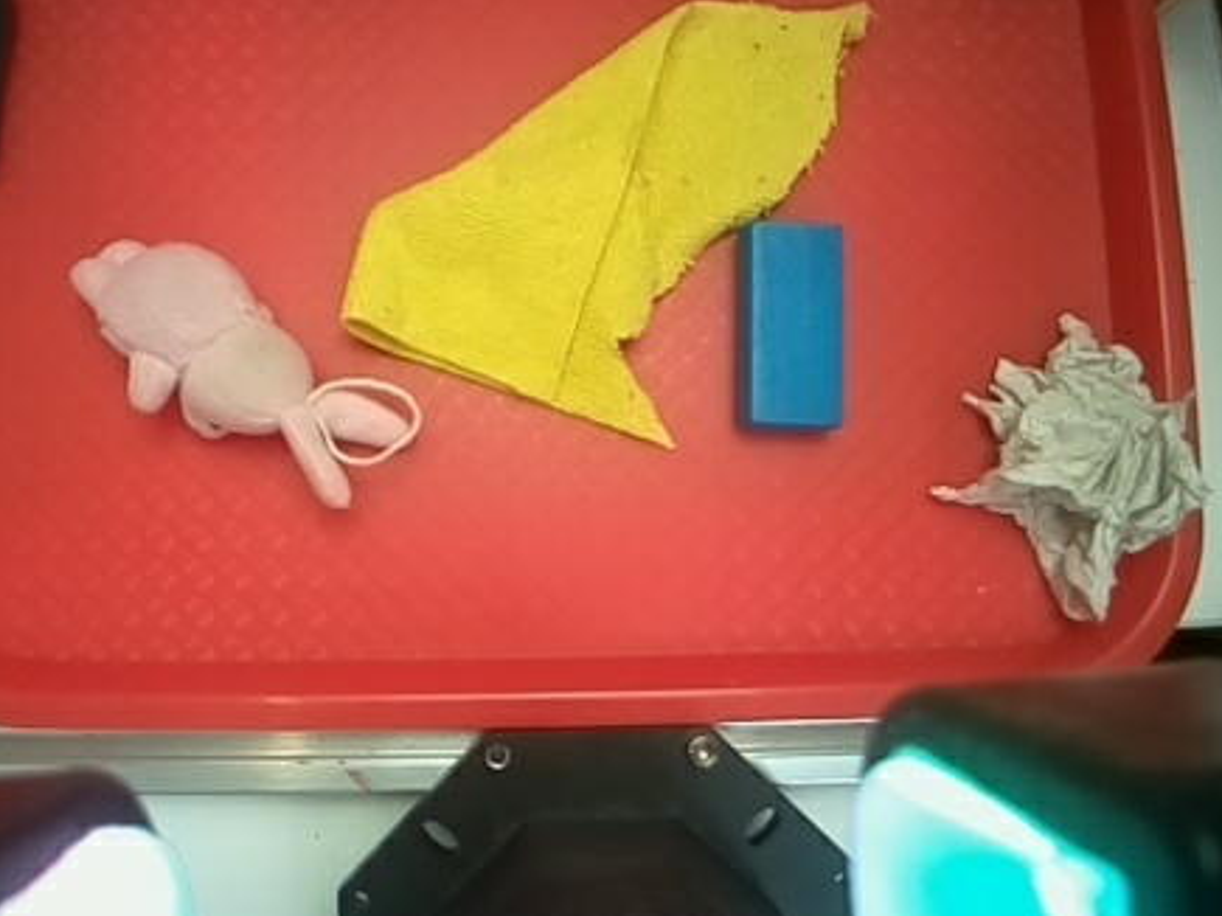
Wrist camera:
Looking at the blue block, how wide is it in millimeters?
32

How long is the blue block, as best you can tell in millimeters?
62

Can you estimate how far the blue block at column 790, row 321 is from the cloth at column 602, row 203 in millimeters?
66

